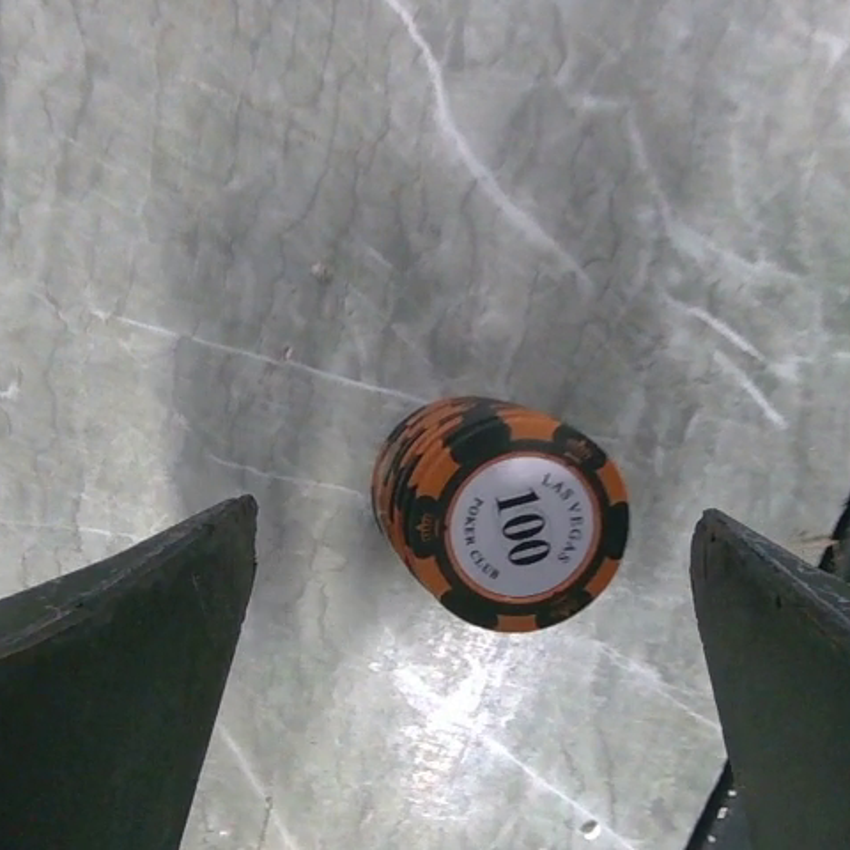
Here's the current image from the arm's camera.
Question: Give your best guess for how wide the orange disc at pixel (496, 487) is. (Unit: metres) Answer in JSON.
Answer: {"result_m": 0.050}

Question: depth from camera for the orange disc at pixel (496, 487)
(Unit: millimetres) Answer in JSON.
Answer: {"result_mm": 133}

